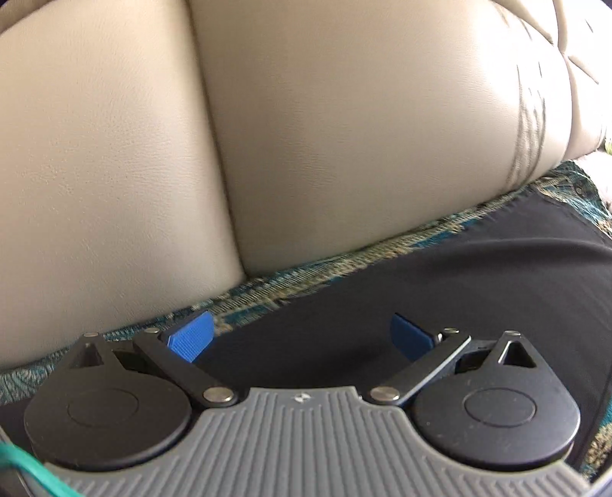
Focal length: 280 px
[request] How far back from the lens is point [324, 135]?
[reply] 18.5 cm
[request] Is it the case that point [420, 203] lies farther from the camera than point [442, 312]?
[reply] yes
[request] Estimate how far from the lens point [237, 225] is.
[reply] 21.5 cm
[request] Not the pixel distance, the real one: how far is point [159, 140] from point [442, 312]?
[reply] 20.8 cm
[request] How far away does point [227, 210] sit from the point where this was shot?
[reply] 20.6 cm
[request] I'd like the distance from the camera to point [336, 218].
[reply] 22.3 cm
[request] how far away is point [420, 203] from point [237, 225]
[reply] 16.1 cm
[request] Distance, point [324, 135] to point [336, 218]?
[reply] 6.7 cm
